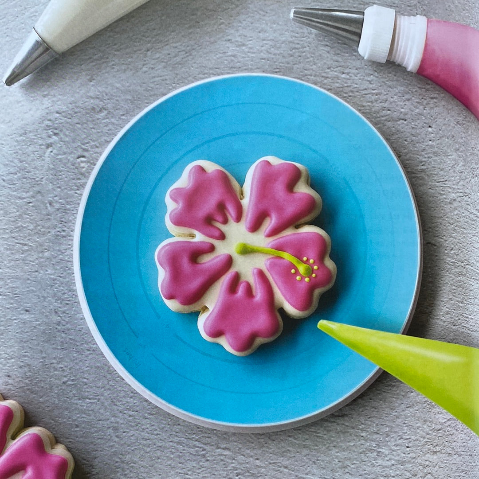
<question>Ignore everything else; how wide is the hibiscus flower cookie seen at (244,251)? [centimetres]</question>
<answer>7.6 centimeters</answer>
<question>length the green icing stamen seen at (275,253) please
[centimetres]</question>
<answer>3.1 centimeters</answer>
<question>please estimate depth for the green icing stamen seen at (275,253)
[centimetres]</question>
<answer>32.5 centimeters</answer>
